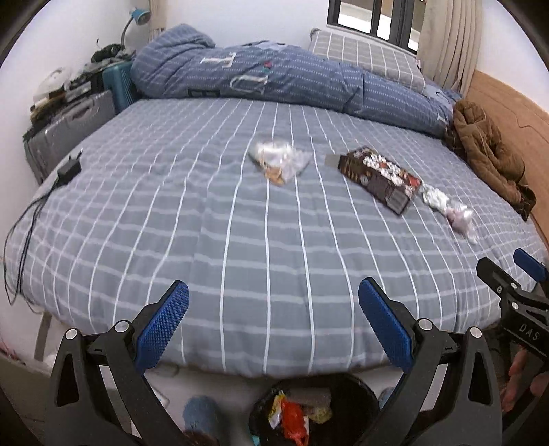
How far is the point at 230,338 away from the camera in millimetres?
193

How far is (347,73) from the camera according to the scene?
653mm

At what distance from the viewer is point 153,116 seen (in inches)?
24.22

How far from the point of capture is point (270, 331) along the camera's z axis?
19.7 cm

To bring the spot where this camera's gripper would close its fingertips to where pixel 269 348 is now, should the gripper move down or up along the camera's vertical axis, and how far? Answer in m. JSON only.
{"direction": "down", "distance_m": 0.093}

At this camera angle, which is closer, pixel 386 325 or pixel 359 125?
pixel 386 325

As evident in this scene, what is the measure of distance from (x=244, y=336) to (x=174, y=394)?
1.954ft

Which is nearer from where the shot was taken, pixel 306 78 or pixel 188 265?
pixel 188 265

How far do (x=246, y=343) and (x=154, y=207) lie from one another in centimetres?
23.5

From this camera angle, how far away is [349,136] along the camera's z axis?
0.577 meters

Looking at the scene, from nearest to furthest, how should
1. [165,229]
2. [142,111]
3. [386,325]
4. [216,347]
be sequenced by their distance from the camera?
1. [386,325]
2. [216,347]
3. [165,229]
4. [142,111]

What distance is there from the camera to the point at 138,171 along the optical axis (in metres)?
0.354

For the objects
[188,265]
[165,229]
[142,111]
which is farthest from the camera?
[142,111]

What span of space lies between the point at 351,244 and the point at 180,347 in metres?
0.255

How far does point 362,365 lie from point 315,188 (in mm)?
288

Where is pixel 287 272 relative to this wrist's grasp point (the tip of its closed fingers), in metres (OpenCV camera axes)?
(0.017, 0.019, 0.107)

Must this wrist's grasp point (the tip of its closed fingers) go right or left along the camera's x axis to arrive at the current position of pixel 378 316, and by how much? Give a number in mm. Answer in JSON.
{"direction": "right", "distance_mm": 51}

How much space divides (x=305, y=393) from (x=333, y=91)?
41.09 inches

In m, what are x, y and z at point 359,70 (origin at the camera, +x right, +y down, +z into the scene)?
(0.369, -0.653, 0.655)

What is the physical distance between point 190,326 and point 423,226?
0.399 metres

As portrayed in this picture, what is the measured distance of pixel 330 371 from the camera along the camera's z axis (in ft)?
0.641

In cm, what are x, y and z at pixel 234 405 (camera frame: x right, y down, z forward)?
(-11.9, 56.7, 47.6)

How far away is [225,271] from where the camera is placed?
0.227m

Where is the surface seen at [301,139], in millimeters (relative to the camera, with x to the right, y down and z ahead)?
(76, -221, 509)

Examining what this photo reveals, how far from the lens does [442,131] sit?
0.763m

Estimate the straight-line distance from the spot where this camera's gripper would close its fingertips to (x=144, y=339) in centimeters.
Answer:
8.5
